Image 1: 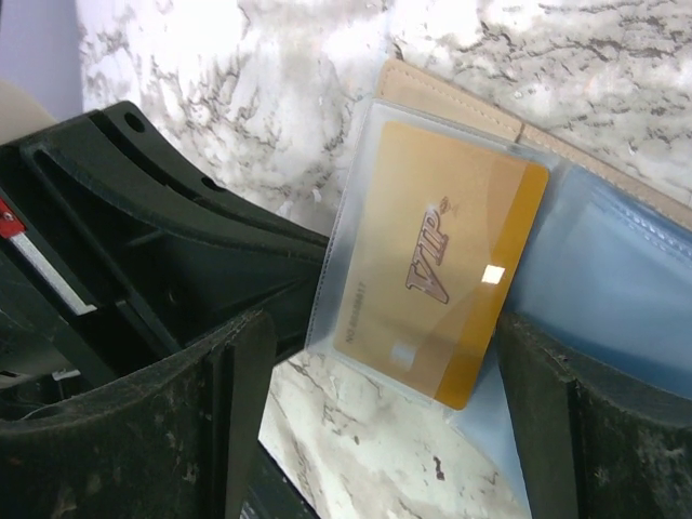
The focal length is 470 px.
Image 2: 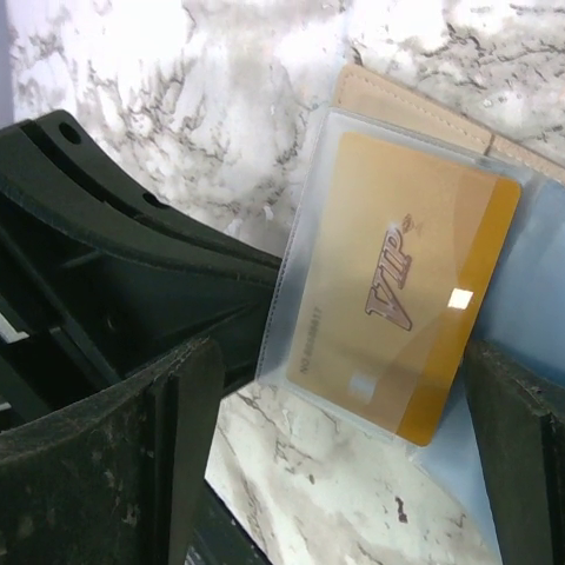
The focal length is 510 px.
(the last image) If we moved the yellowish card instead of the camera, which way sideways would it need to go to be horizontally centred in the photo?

Left

